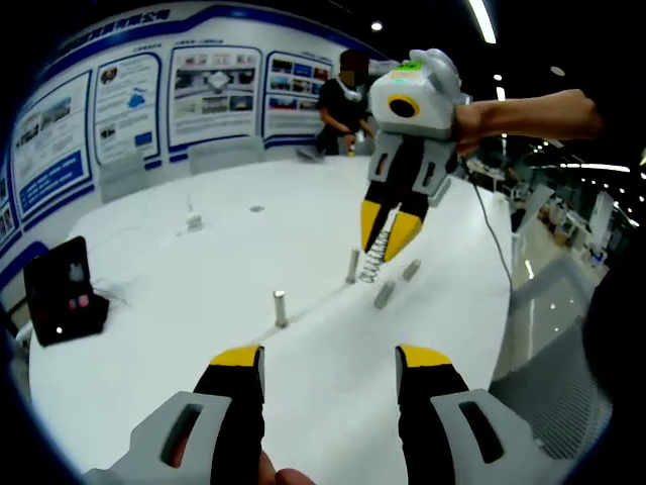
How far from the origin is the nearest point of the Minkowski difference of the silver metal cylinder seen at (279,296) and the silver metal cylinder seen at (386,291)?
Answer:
0.123 metres.
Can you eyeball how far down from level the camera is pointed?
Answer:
32 degrees.
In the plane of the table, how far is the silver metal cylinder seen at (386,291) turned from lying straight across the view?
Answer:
55 degrees.
